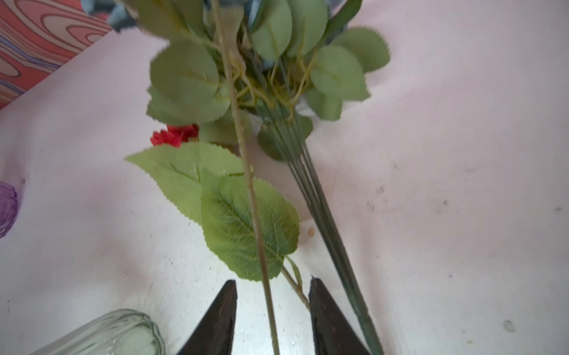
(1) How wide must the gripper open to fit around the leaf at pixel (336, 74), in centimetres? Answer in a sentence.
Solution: The width of the leaf at pixel (336, 74) is 3.5 cm.
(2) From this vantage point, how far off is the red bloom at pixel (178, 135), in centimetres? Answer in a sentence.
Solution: The camera is separated from the red bloom at pixel (178, 135) by 14.3 cm.
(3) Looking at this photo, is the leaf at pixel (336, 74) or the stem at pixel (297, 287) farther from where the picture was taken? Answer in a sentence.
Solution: Comparing how far the leaf at pixel (336, 74) and the stem at pixel (297, 287) are from the camera, the farther is the stem.
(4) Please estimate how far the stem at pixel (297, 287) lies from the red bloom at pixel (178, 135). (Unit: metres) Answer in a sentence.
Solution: A string stretched from the stem at pixel (297, 287) to the red bloom at pixel (178, 135) would measure 0.144 m.
